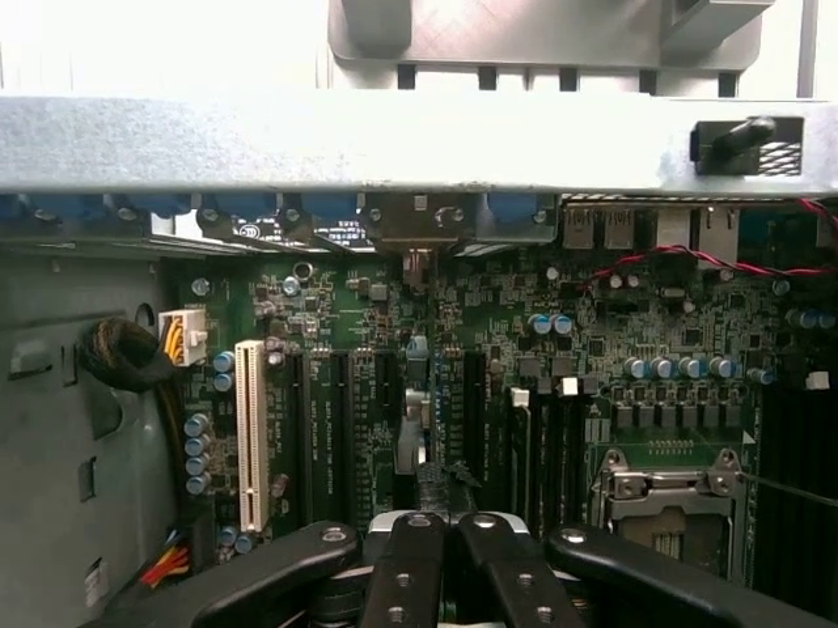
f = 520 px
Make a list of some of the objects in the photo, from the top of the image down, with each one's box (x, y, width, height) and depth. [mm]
1. blue capacitor: [817, 313, 20, 17]; 239 mm
2. blue capacitor: [551, 314, 23, 21]; 233 mm
3. blue capacitor: [529, 314, 24, 21]; 234 mm
4. black cable bundle: [79, 318, 107, 194]; 181 mm
5. white expansion slot: [234, 340, 34, 192]; 226 mm
6. black memory slot: [330, 351, 27, 175]; 238 mm
7. black memory slot: [462, 351, 24, 157]; 238 mm
8. blue capacitor: [212, 351, 22, 22]; 232 mm
9. black memory slot: [287, 353, 27, 173]; 239 mm
10. blue capacitor: [651, 357, 23, 22]; 238 mm
11. blue capacitor: [623, 357, 24, 22]; 239 mm
12. blue capacitor: [710, 357, 23, 21]; 237 mm
13. blue capacitor: [746, 368, 29, 18]; 240 mm
14. blue capacitor: [213, 373, 21, 19]; 233 mm
15. blue capacitor: [183, 412, 27, 25]; 235 mm
16. blue capacitor: [185, 434, 26, 23]; 235 mm
17. blue capacitor: [185, 453, 25, 23]; 235 mm
18. blue capacitor: [186, 474, 25, 22]; 236 mm
19. blue capacitor: [219, 526, 19, 21]; 239 mm
20. blue capacitor: [234, 534, 21, 21]; 239 mm

